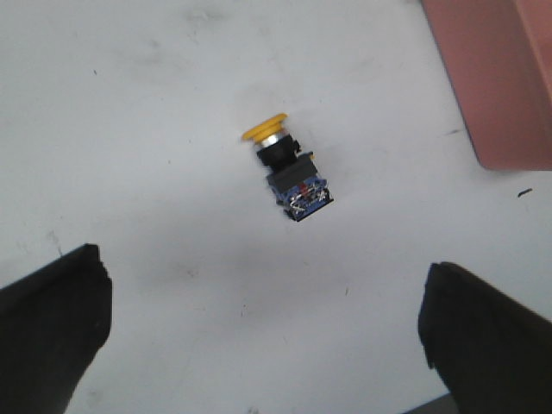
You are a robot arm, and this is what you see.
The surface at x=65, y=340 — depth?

It's 3.2 inches away.

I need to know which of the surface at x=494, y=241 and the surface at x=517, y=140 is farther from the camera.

The surface at x=494, y=241, it's more distant.

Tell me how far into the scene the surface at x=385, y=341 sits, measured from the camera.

I'd say 13.3 inches.

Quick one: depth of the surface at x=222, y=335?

It's 12.6 inches away.

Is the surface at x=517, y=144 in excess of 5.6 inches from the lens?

Yes

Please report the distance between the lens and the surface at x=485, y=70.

Around 12.3 inches.

